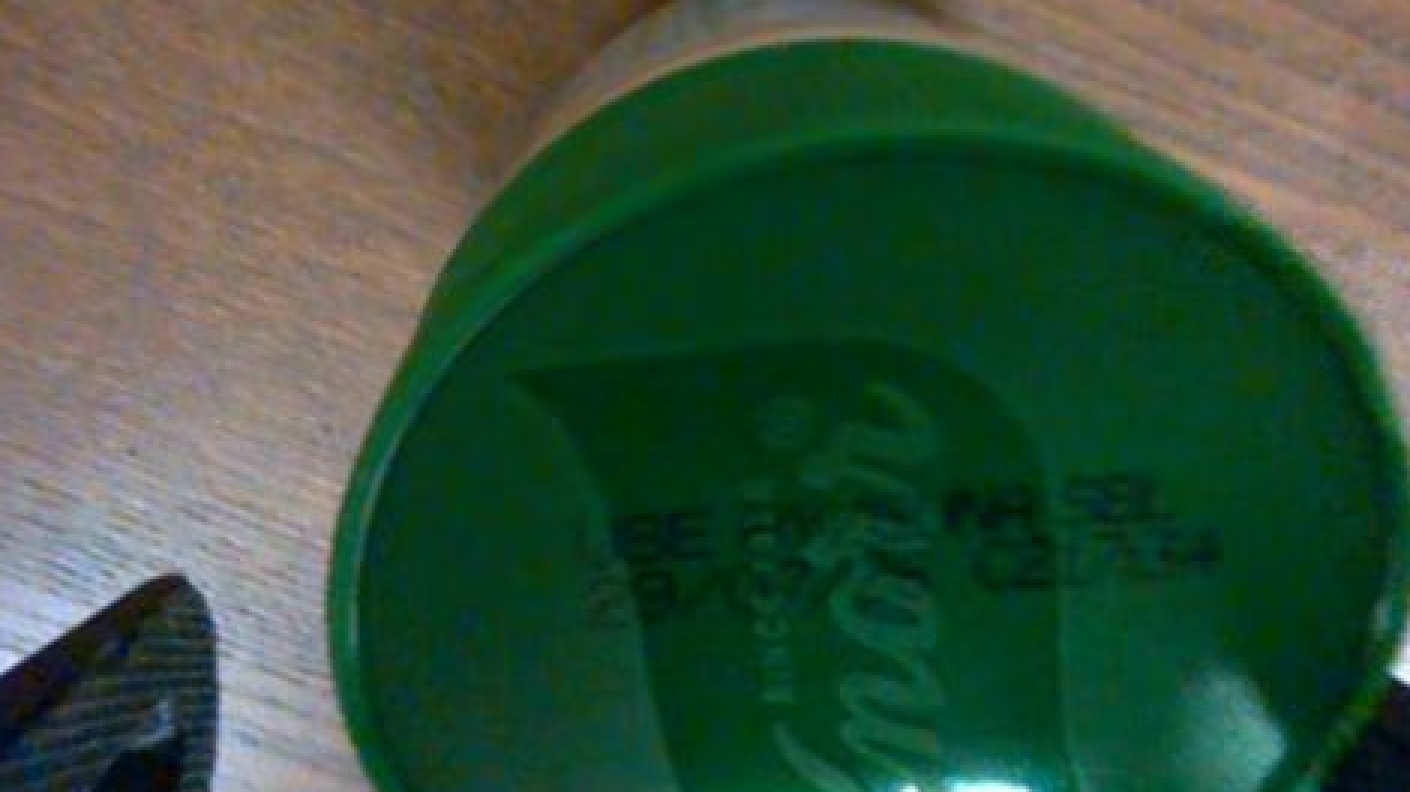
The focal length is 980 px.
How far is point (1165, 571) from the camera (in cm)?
6.5
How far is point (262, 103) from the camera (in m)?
0.126
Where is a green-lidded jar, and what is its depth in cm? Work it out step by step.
Location: (880, 496)
Edge pixels: (382, 405), (1387, 405)
Size in pixels = 1387 - 382 = 1005 px
True size ≈ 6.4 cm
Distance from the camera = focal length * true size / size in pixels = 980 * 6.4 / 1005 = 6.2 cm
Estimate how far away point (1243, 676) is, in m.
0.067
